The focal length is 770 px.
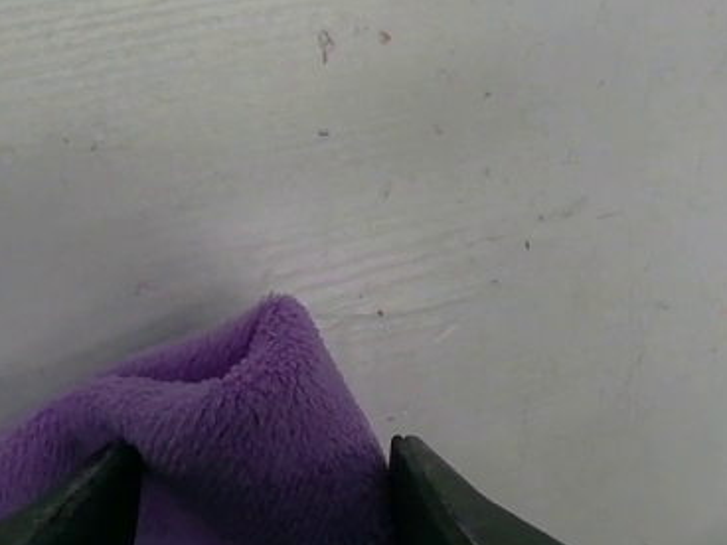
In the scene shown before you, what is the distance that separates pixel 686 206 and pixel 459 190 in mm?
75

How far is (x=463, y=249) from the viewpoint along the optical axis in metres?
0.208

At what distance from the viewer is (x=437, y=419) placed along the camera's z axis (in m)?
0.215

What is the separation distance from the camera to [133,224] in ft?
0.574

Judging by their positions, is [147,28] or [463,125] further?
[463,125]

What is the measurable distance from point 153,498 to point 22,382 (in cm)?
4.7

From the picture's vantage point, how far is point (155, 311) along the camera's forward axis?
0.180 meters

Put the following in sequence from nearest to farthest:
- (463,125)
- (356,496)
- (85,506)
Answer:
(85,506), (356,496), (463,125)

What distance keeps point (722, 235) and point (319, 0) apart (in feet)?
0.466

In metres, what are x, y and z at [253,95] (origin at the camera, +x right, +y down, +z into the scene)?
(-0.026, -0.041, 0.180)

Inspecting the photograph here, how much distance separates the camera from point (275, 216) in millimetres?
187

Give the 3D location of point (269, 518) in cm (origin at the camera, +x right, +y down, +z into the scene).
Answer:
(-1.8, 4.7, 14.5)

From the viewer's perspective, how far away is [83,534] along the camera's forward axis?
101 millimetres

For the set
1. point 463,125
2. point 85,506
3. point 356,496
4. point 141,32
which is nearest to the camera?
point 85,506

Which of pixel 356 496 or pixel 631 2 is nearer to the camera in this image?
pixel 356 496

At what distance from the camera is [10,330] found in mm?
169

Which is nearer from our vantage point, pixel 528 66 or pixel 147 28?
pixel 147 28

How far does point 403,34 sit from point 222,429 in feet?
0.349

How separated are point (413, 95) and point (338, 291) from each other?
0.052 m

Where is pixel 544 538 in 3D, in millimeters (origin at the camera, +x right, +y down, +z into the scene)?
(22, 33, 96)

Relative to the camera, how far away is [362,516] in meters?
0.149

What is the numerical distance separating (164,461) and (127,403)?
1.5cm

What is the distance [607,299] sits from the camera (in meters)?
0.229
